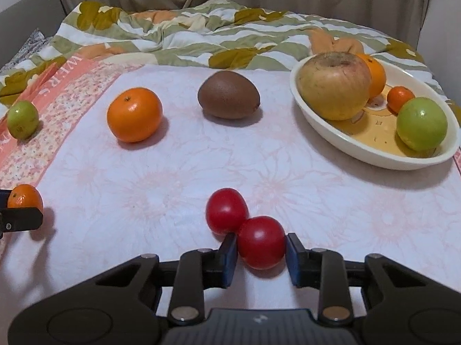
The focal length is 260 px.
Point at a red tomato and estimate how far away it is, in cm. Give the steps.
Pixel: (261, 237)
Endpoints: (261, 216), (261, 269)
Size in the image = 269 - 216 = 53 px
Real size ~ 3.0 cm
Distance from the camera = focal length * real size / size in the image = 260 * 3.0 / 53 = 14.7 cm
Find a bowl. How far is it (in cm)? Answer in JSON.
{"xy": [397, 77], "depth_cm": 29.8}
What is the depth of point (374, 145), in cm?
23.5
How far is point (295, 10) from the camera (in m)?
1.19
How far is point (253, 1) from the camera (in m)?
1.18
